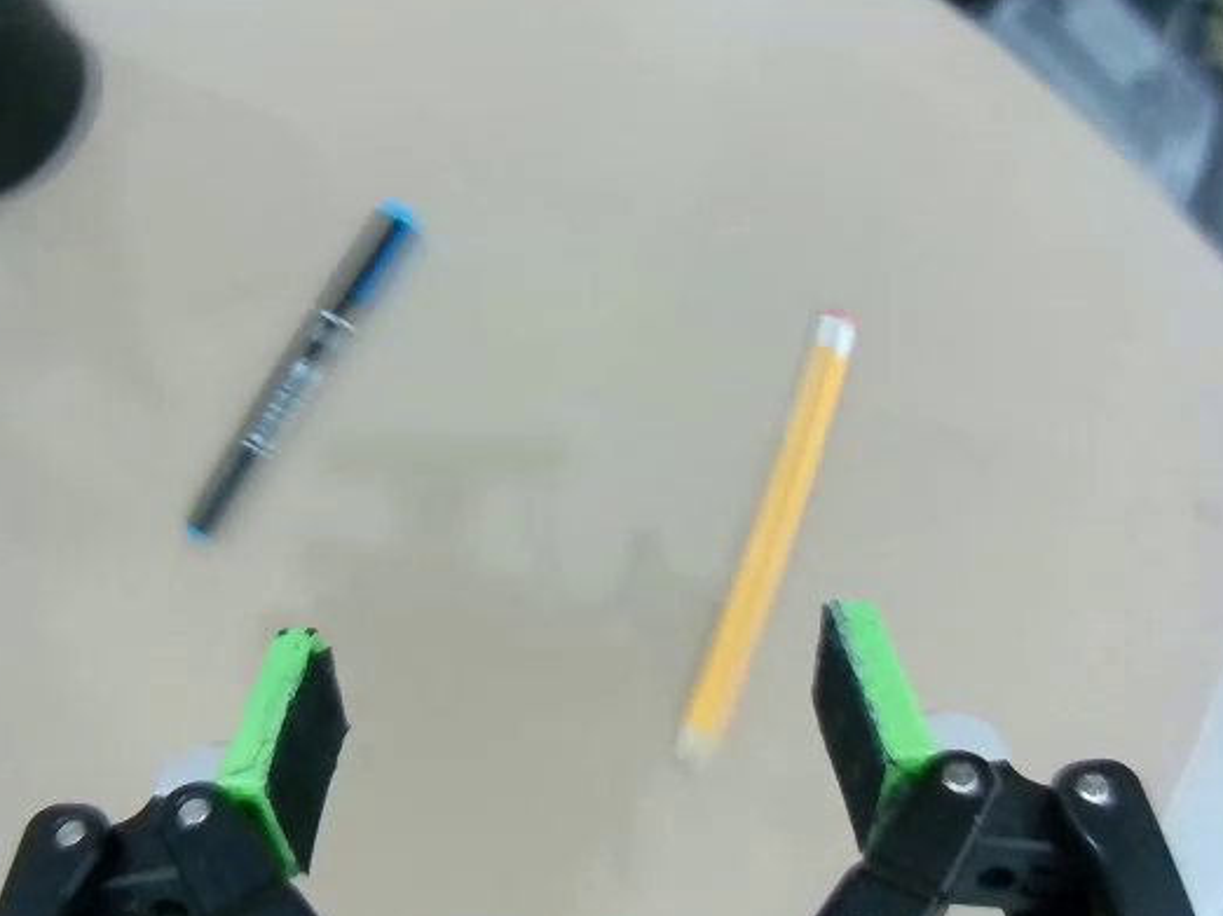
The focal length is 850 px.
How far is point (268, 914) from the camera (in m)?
0.075
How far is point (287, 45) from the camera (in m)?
0.286
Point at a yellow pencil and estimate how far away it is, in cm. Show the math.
Position in the image: (769, 537)
Endpoints: (694, 758), (846, 320)
Size in pixels = √((846 - 694)² + (758 - 320)²) = 464 px
Actual size ≈ 17.6 cm
Depth = focal length · actual size / size in pixels = 850 · 17.6 / 464 = 32.2 cm
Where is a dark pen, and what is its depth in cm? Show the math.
Position in the image: (301, 378)
Endpoints: (190, 532), (406, 209)
Size in pixels = √((406 - 190)² + (532 - 209)²) = 389 px
Actual size ≈ 13.4 cm
Depth = focal length · actual size / size in pixels = 850 · 13.4 / 389 = 29.3 cm
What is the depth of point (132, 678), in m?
0.262
